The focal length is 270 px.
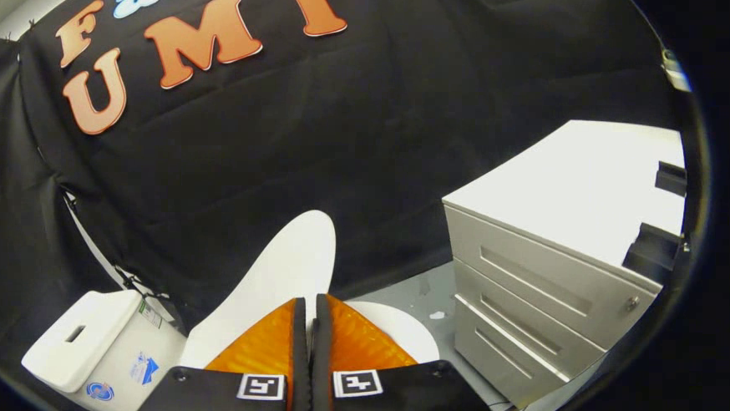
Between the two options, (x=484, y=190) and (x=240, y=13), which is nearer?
(x=484, y=190)

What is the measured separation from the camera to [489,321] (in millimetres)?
467

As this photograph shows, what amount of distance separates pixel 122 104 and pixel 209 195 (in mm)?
549

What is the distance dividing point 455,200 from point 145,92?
40.66 inches

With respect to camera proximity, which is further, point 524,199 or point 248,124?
point 248,124

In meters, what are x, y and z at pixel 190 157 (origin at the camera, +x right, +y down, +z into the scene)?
(-0.610, -0.188, 0.789)

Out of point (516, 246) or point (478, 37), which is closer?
point (516, 246)

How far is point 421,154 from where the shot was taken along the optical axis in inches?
41.42

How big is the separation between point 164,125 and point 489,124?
133.6 cm

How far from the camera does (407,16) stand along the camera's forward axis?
808 mm

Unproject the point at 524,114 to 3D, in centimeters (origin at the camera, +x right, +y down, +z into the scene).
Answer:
(77.9, -45.0, 102.9)

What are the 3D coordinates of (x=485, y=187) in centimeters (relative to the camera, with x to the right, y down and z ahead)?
(23.1, -3.3, 47.2)

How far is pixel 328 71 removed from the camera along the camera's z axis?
820 millimetres

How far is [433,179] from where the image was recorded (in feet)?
3.645

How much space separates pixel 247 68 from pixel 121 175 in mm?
691

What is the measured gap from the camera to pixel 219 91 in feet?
2.401

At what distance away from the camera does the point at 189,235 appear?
906mm

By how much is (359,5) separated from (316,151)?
69.8cm

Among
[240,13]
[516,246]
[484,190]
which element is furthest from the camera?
[240,13]

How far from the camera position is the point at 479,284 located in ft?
1.554

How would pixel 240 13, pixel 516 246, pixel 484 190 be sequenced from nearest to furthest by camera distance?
pixel 516 246 → pixel 484 190 → pixel 240 13

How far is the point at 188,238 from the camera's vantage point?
2.983 feet

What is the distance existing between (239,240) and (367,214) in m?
0.527
